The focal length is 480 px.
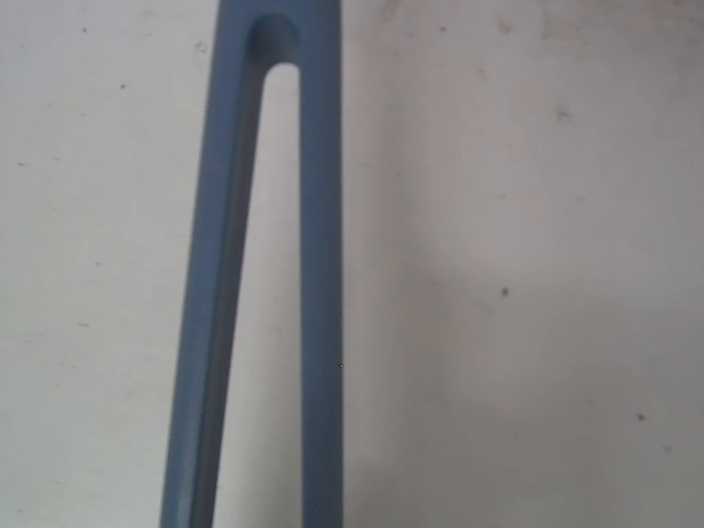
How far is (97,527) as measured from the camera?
0.108m

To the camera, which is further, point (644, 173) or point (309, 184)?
point (644, 173)

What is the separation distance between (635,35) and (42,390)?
172 millimetres

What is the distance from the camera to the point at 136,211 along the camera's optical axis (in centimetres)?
12.4

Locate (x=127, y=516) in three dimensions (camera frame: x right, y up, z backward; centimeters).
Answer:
(-5.5, -5.8, -10.8)

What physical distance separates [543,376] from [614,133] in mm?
59

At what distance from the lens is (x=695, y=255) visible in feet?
0.399

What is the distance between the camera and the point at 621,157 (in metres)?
0.127

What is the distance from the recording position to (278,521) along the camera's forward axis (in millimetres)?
109

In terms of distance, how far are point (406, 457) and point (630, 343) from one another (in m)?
0.059

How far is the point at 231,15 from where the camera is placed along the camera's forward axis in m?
0.081

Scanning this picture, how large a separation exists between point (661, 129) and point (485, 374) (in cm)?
7.1

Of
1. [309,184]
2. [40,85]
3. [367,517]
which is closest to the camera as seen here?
[309,184]

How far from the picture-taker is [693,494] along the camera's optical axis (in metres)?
0.111

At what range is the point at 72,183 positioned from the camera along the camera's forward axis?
125mm

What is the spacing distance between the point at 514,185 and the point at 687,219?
4.1 centimetres

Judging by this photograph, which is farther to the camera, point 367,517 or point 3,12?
point 3,12

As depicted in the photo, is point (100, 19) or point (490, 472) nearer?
point (490, 472)

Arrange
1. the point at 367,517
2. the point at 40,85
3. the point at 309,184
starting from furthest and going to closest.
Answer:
1. the point at 40,85
2. the point at 367,517
3. the point at 309,184

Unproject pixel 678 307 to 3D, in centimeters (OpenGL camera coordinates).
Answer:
(7.7, -1.0, -11.9)

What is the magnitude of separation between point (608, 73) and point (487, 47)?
0.030 m

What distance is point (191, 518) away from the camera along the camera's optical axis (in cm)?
6.9

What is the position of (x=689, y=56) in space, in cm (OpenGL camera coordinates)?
(8.3, 4.7, -13.2)
